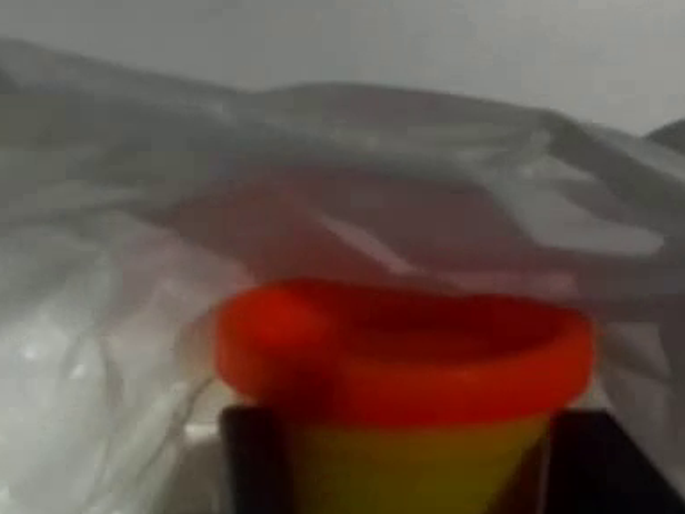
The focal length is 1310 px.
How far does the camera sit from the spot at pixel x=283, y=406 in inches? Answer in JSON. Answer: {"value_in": 6.4}
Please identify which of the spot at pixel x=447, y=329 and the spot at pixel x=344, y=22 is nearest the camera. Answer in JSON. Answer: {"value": "spot at pixel x=447, y=329"}
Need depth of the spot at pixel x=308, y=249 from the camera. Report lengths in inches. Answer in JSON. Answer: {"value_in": 7.1}
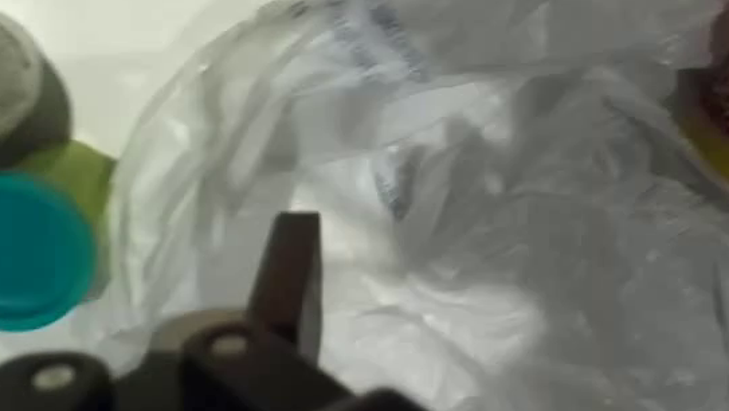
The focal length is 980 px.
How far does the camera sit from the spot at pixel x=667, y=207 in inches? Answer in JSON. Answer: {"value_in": 13.3}
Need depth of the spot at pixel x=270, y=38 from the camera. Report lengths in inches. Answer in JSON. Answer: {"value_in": 12.9}
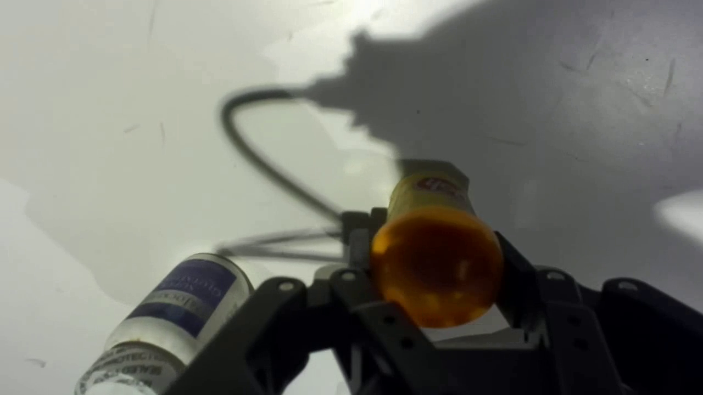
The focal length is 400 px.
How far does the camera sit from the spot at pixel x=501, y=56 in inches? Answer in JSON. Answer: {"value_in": 6.7}
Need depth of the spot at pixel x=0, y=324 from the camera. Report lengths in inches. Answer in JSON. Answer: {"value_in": 10.9}
